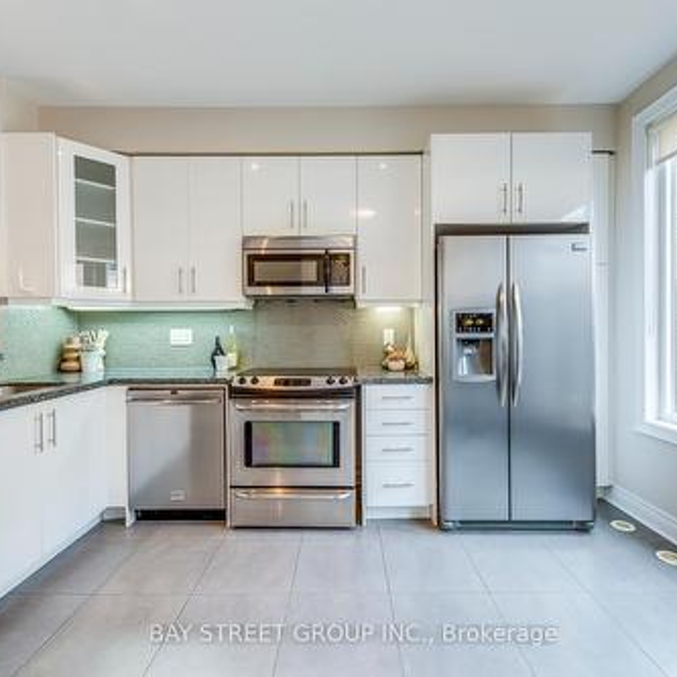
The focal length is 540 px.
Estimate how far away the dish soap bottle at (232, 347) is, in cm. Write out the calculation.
Edges: (230, 325), (234, 369)
Actual span ≈ 31.6 cm
Apparent span = √((234 − 230)² + (369 − 325)²) = 44 px
Depth = focal length × actual span ÷ apparent span = 540 × 31.6 ÷ 44 = 387.8 cm
